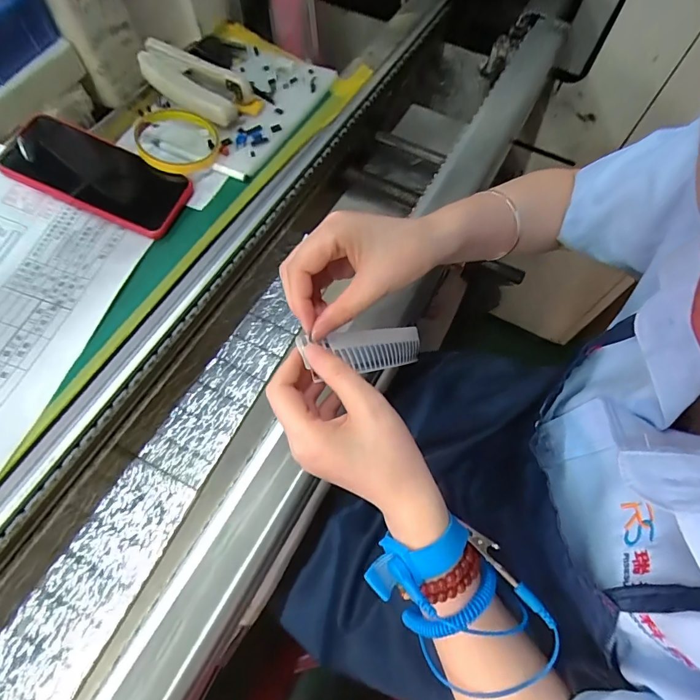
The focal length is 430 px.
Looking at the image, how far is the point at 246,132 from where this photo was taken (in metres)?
0.46

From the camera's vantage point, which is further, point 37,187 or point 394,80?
point 394,80

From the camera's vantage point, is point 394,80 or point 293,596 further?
point 394,80

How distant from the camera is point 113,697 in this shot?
0.26m

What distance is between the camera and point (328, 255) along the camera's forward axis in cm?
26.7

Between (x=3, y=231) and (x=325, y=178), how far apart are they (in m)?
0.33

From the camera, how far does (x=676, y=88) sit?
593mm

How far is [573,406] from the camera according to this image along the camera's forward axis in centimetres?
28.6

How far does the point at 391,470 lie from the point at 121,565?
0.30 metres

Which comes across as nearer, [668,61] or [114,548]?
[114,548]

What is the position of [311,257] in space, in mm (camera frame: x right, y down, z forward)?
(-24, -57, 265)

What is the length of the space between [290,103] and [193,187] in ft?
0.51

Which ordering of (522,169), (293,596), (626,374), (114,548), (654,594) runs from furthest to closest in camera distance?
(522,169) > (293,596) > (114,548) > (626,374) > (654,594)

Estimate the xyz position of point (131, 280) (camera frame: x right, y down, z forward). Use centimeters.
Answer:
(-19.8, -6.2, 38.5)

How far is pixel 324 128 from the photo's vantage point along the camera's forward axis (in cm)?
48.6

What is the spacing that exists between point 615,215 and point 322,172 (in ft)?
1.02

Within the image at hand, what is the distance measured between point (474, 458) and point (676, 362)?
0.29 meters

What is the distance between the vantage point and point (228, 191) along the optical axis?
1.475ft

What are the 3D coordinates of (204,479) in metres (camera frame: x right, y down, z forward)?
(-0.145, 0.129, 0.425)

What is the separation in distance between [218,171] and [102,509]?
1.171 ft

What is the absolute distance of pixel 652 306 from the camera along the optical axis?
0.19 metres

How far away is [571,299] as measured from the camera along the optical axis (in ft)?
3.22

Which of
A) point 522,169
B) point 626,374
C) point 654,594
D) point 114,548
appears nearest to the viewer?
point 654,594
